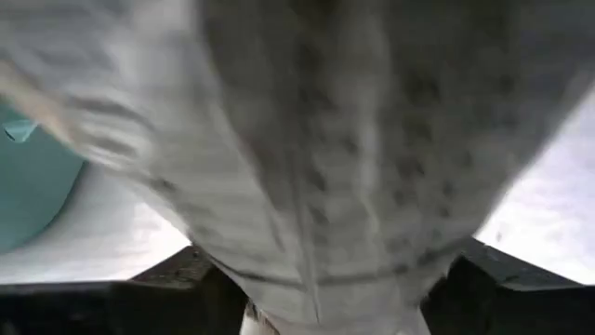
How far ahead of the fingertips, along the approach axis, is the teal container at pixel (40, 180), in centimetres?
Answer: 1.7 centimetres
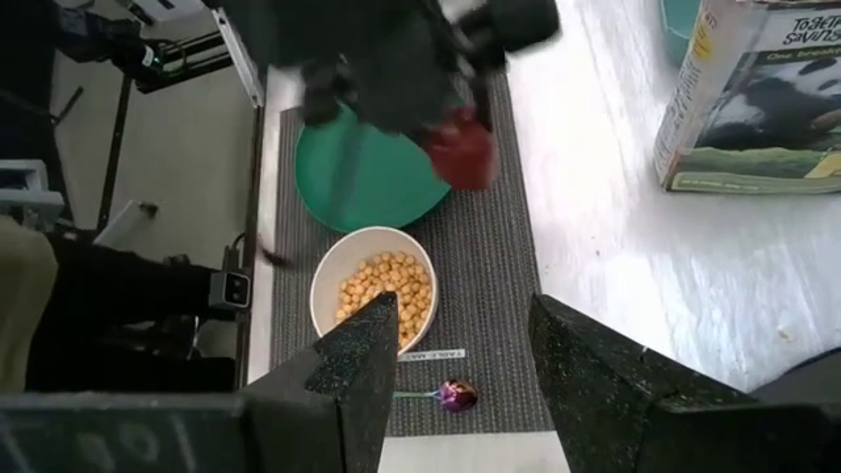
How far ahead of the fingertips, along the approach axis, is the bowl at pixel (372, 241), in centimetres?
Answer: 38.9 centimetres
